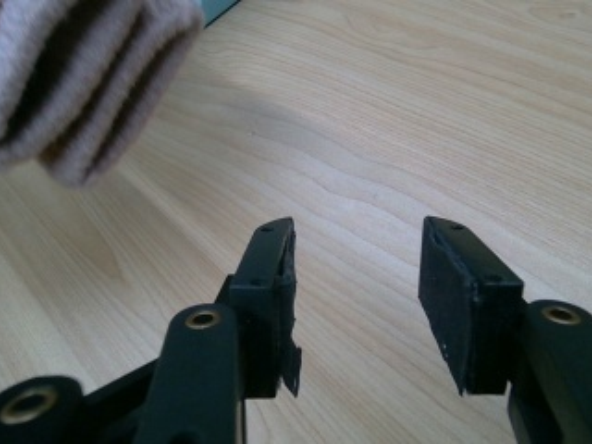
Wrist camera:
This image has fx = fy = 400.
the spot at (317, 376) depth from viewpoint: 0.170 m
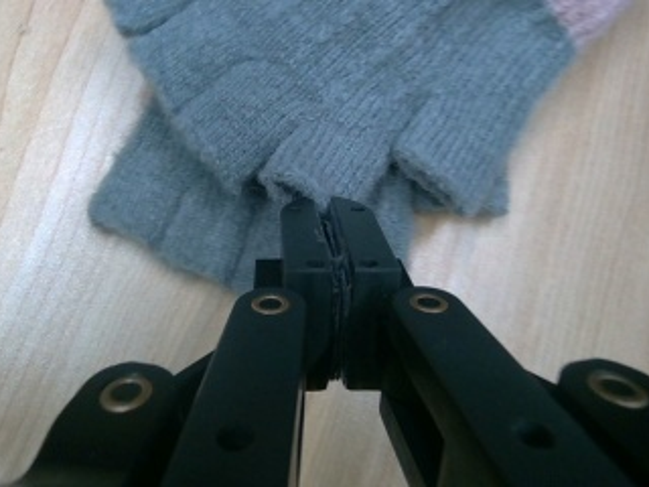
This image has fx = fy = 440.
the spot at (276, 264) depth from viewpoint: 0.097 m
